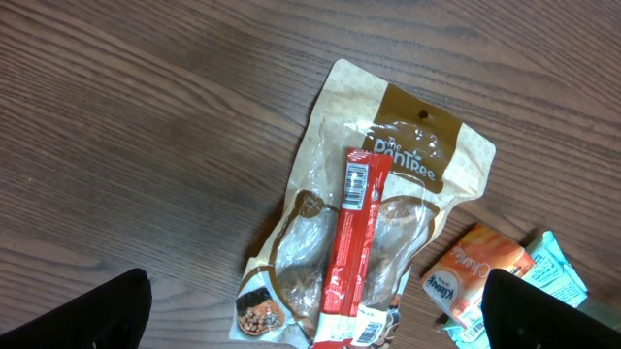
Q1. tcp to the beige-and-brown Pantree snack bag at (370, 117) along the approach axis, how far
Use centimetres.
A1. 15.4

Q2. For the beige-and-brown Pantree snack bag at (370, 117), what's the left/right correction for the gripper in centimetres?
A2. right: 4.3

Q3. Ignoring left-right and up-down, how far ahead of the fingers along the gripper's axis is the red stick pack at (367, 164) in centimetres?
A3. 13.1

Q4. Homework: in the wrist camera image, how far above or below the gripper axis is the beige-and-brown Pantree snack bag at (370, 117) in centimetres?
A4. up: 0.8

